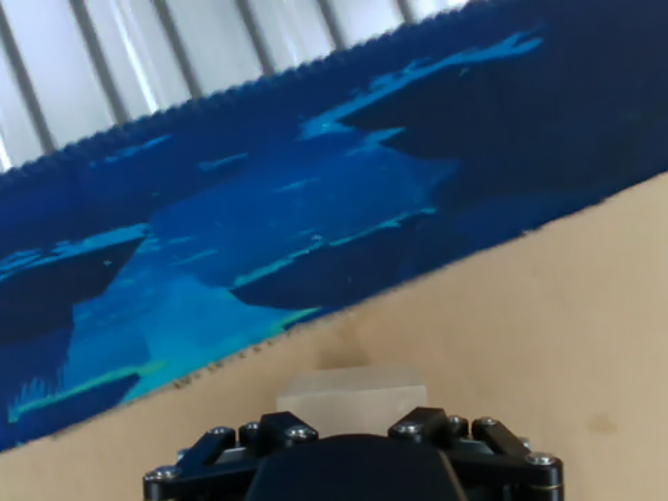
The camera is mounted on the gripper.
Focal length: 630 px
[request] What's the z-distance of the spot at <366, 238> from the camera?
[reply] It's roughly 33.4 centimetres from the lens.
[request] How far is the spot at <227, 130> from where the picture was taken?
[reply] Maybe 33.5 centimetres.
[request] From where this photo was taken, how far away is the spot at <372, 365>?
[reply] 32.7 centimetres from the camera.
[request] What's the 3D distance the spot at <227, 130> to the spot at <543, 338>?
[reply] It's about 20.0 centimetres.
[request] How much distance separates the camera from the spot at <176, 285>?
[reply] The depth is 33.0 centimetres.
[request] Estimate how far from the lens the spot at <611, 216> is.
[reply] The spot at <611, 216> sits about 33.5 centimetres away.
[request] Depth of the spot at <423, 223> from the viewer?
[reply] 33.5 centimetres or so.
